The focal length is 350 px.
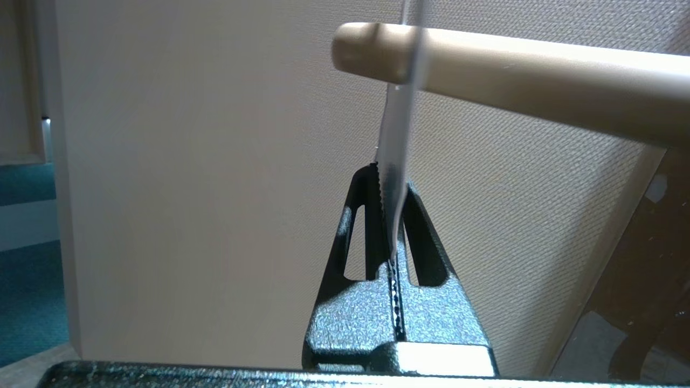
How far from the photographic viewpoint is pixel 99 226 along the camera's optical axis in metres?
0.562

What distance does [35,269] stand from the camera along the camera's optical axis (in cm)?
141.8

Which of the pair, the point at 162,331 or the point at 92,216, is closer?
the point at 162,331

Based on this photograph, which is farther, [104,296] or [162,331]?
[104,296]

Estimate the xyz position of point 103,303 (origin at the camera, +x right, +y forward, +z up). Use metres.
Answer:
(-0.452, 0.636, -0.195)

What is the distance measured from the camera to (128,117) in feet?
1.336

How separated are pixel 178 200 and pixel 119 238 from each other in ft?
0.751

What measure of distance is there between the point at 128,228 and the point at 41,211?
1904mm

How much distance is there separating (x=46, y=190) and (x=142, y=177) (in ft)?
7.351

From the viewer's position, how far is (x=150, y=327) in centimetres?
47.6

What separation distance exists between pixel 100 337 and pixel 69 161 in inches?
14.13

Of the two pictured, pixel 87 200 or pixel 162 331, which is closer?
pixel 162 331

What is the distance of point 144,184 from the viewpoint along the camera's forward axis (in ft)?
1.321

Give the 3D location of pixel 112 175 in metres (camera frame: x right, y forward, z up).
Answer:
(-0.327, 0.479, 0.030)

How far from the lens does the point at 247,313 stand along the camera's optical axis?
295 millimetres

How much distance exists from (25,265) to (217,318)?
1.650 metres

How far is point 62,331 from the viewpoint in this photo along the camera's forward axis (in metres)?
1.147

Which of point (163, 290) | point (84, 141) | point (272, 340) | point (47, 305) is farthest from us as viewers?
point (47, 305)

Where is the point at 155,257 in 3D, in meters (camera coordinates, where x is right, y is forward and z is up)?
(-0.230, 0.414, -0.073)

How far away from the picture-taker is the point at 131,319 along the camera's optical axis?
0.535 metres

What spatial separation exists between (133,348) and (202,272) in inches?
13.40

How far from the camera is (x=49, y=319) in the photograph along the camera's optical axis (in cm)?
119.1

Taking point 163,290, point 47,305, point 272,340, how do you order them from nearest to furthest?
point 272,340 → point 163,290 → point 47,305
